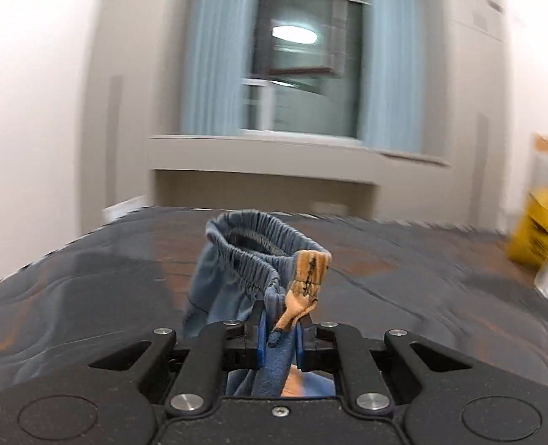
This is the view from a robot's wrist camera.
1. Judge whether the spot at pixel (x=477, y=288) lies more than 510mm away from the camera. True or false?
True.
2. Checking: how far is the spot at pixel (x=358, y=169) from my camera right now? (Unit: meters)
Roughly 1.781m.
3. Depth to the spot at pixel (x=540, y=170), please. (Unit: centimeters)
Roughly 123.0cm.
